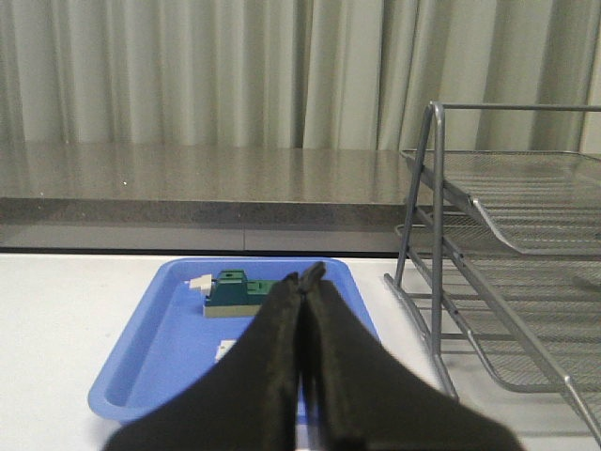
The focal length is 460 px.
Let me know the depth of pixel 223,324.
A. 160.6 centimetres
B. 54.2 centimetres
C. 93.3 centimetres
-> B. 54.2 centimetres
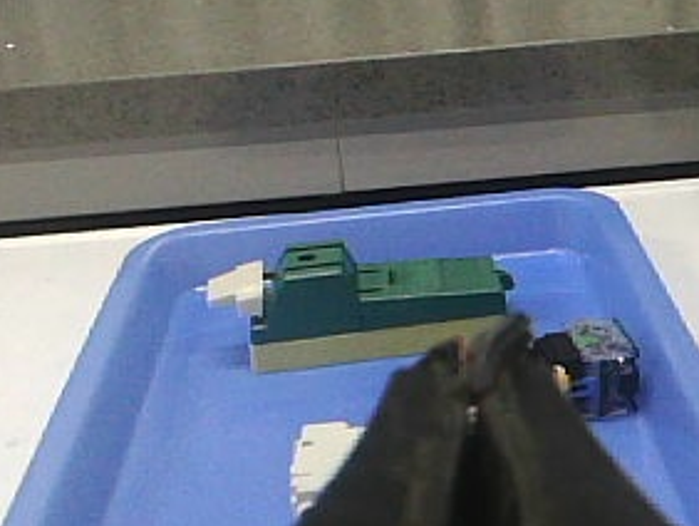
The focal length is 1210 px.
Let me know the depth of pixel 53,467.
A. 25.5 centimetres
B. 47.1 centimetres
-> B. 47.1 centimetres
